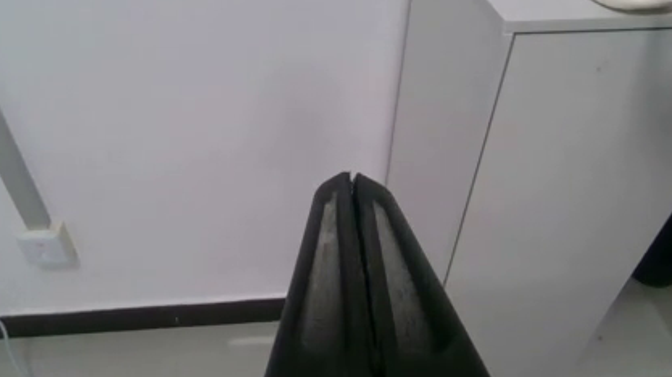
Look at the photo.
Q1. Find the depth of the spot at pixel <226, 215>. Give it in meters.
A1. 0.726 meters

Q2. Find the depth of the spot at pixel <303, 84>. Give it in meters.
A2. 0.623 meters

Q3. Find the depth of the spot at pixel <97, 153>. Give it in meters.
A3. 0.632 meters

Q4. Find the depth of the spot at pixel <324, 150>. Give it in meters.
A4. 0.683 meters

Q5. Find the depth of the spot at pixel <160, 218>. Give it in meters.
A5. 0.711 meters

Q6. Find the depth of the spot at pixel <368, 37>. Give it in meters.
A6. 0.601 meters

